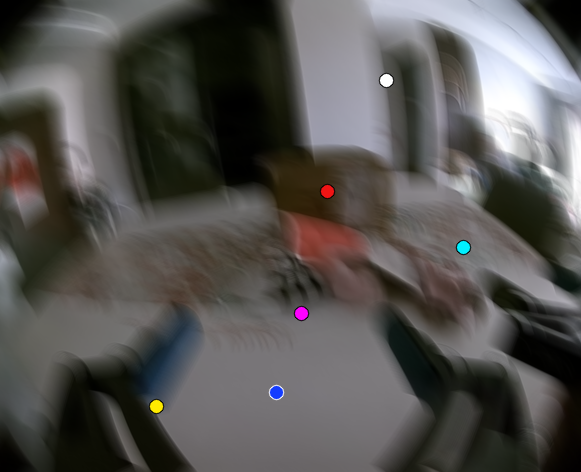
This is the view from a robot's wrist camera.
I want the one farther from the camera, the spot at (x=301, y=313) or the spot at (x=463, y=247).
spot at (x=463, y=247)
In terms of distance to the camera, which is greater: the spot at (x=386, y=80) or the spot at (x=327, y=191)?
spot at (x=386, y=80)
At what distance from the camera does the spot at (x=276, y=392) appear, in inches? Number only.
8.0
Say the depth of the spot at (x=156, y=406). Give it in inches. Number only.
7.2
